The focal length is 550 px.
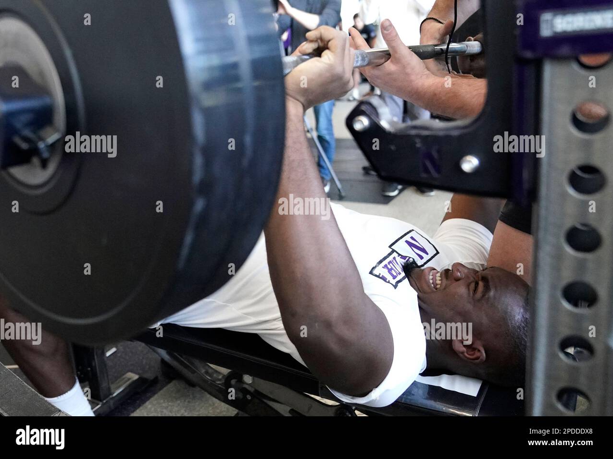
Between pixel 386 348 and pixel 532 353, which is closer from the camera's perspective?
pixel 532 353

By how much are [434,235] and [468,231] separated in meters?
0.12

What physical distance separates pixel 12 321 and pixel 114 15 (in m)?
1.02

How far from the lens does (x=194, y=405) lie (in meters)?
1.52

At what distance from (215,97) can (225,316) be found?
747 mm

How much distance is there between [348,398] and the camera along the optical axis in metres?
0.95

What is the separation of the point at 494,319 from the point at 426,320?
4.9 inches

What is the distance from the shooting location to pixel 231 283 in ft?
3.78

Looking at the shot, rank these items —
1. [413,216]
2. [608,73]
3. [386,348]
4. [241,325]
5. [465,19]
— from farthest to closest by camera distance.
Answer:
[413,216] > [465,19] > [241,325] > [386,348] > [608,73]

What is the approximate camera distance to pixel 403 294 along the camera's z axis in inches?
40.9

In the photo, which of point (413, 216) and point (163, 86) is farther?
point (413, 216)

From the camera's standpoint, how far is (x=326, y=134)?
10.1ft

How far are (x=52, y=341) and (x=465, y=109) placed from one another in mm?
1043

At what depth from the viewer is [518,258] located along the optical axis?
116cm

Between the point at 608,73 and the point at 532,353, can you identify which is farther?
the point at 532,353

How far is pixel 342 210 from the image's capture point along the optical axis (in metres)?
1.25

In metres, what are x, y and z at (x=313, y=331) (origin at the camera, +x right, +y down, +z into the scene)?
(0.01, 0.15, 0.82)

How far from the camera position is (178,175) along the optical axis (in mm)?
441

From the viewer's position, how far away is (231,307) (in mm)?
1132

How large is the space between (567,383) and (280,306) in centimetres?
43

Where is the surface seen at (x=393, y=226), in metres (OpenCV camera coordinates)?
(0.19, -0.01, 1.23)

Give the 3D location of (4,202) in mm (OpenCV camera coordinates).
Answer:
(-327, -29, 599)

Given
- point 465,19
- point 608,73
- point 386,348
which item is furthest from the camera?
point 465,19
